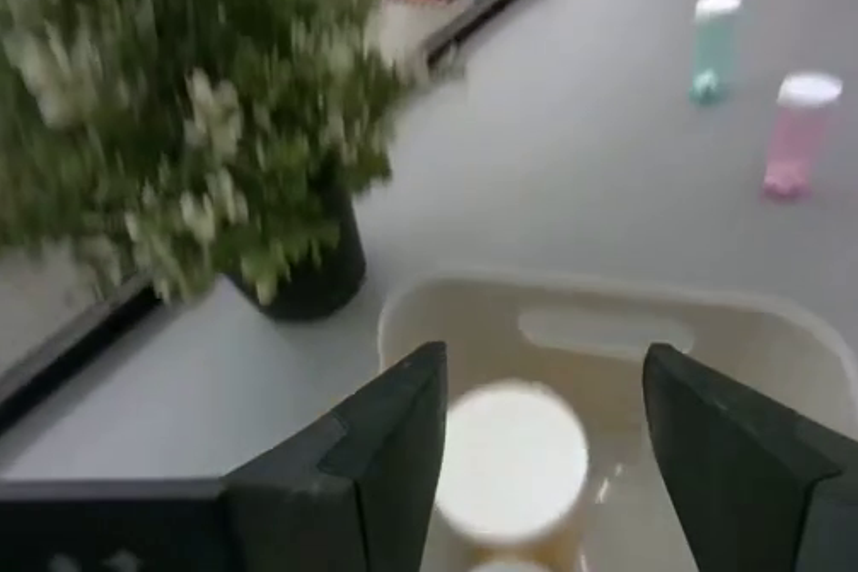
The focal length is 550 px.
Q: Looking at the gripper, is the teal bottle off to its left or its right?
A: The teal bottle? right.
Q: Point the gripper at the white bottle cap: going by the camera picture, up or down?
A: Down from the camera's view.
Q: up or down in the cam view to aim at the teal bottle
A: Move the hand up.
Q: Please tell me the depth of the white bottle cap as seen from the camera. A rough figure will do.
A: About 0.16 metres.
